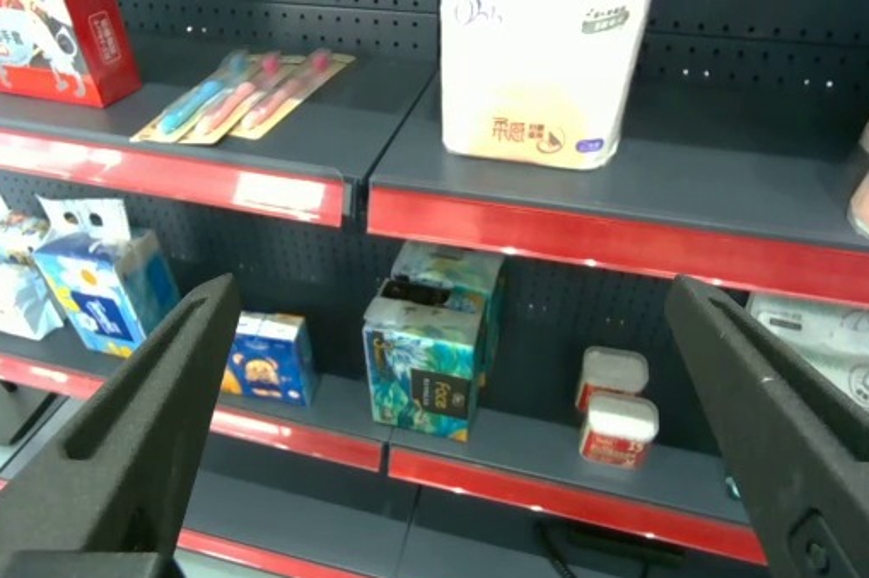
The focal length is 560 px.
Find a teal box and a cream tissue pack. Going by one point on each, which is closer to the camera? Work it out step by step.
Teal box: pixel (110, 275), depth ≈ 70.9 cm
Cream tissue pack: pixel (538, 57), depth ≈ 44.1 cm
Depths: 44.1 < 70.9
Closer to the camera: cream tissue pack
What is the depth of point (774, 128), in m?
0.55
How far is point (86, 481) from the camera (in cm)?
7.7
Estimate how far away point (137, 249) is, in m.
0.73
